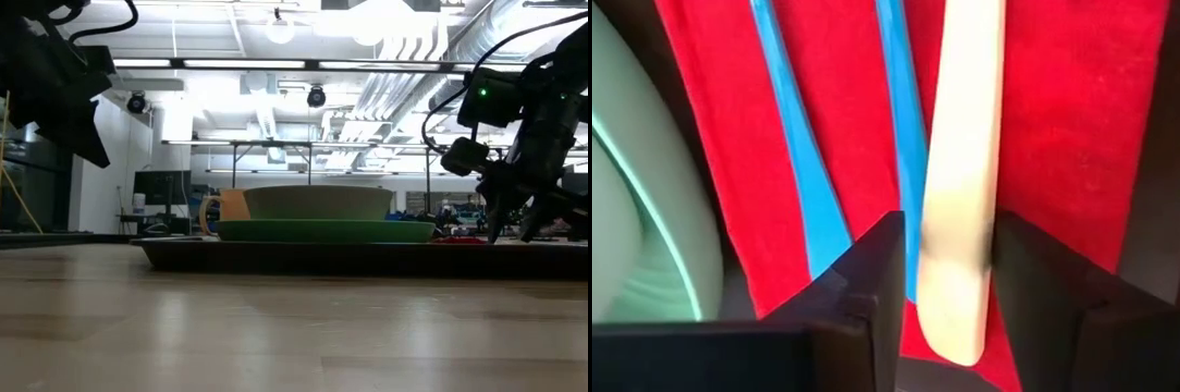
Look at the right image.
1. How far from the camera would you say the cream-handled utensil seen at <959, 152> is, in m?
The cream-handled utensil seen at <959, 152> is at a depth of 0.097 meters.
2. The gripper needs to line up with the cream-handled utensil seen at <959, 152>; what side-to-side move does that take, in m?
Lining my fingers up with the cream-handled utensil seen at <959, 152> takes a sideways move of 0.002 meters to the right.
